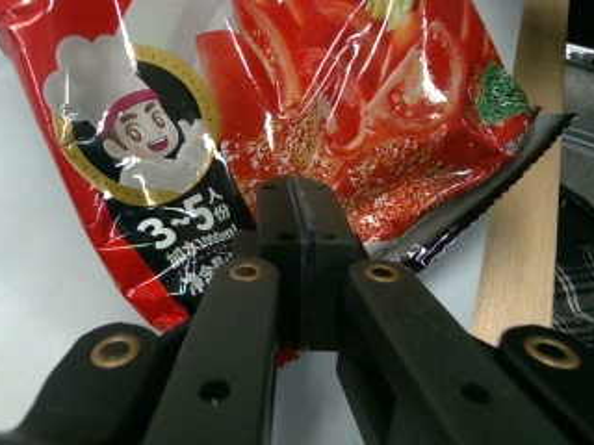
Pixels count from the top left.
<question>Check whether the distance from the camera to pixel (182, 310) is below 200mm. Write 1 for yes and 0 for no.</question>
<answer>1</answer>
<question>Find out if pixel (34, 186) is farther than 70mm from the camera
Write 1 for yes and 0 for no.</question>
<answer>1</answer>
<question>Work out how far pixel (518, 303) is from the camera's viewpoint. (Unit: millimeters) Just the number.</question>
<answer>148</answer>
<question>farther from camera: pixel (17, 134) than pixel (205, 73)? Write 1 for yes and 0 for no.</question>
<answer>1</answer>
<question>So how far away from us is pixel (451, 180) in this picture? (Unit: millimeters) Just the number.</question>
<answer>119</answer>
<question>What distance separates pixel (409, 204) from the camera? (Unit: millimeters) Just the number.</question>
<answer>114</answer>
